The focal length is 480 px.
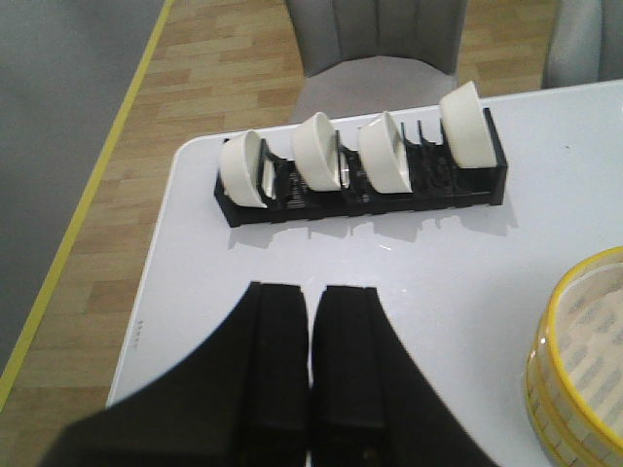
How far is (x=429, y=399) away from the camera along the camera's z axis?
0.254 feet

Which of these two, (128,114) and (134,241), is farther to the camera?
(128,114)

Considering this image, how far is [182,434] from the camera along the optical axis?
63mm

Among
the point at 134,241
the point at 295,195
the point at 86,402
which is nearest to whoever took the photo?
the point at 295,195

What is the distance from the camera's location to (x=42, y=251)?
178.0cm

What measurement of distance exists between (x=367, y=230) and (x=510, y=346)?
23.9cm

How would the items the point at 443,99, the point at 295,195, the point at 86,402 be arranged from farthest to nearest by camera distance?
the point at 86,402 → the point at 295,195 → the point at 443,99

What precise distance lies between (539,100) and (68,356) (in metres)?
1.55

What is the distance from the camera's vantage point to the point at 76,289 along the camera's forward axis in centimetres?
174.9

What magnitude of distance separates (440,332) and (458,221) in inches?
6.72

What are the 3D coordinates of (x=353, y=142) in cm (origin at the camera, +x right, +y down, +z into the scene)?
(6.9, -11.6, 79.9)

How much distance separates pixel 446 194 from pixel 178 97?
6.793 ft

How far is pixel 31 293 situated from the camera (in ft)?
5.53

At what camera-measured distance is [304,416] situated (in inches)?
2.93

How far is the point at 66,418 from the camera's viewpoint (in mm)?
1431

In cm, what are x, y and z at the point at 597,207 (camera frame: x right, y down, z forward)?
(38.0, -0.6, 64.3)

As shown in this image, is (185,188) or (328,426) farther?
(185,188)

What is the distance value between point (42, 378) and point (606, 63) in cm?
173.6

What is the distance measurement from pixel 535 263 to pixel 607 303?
18.9 centimetres

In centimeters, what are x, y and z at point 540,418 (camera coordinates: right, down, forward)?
(22.0, 19.9, 46.3)

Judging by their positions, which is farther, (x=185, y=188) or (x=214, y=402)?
(x=185, y=188)

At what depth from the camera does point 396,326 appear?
0.59 metres

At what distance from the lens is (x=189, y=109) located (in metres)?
2.38
